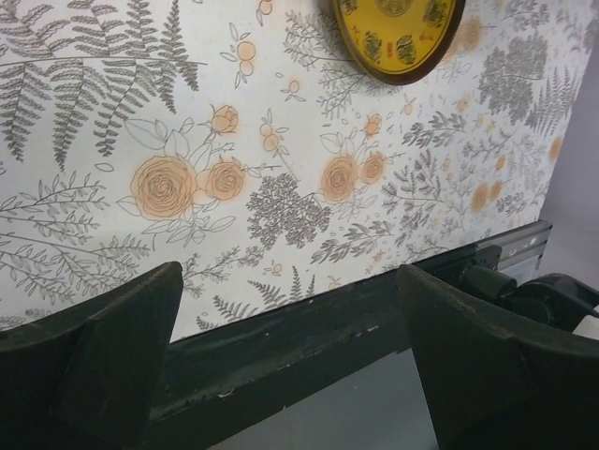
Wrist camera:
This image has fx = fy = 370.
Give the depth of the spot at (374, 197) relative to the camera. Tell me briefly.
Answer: From where the picture was taken, the spot at (374, 197) is about 346 millimeters away.
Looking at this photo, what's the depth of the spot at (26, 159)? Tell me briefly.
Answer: The depth of the spot at (26, 159) is 179 millimeters.
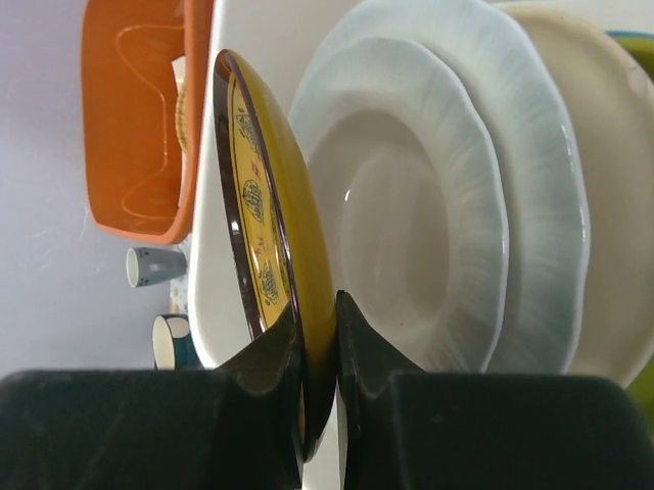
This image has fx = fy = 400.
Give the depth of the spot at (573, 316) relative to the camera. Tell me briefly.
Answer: From where the picture was taken, the spot at (573, 316) is about 105 millimeters away.
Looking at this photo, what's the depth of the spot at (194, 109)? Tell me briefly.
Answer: The depth of the spot at (194, 109) is 251 millimeters.
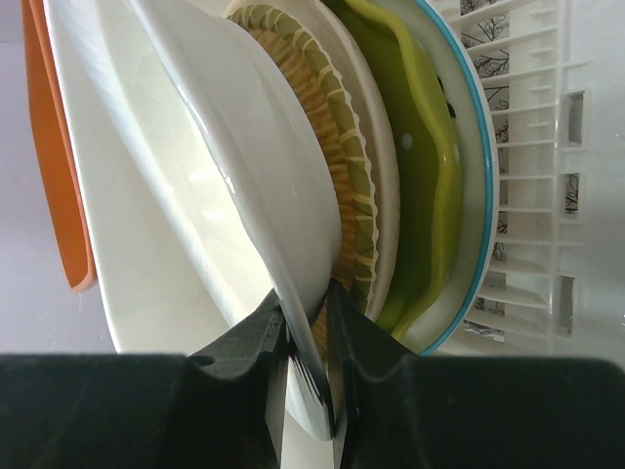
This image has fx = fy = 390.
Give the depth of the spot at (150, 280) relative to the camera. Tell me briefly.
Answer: From where the picture was taken, the spot at (150, 280) is about 303 millimeters away.
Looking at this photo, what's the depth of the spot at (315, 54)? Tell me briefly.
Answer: The depth of the spot at (315, 54) is 141 millimeters.
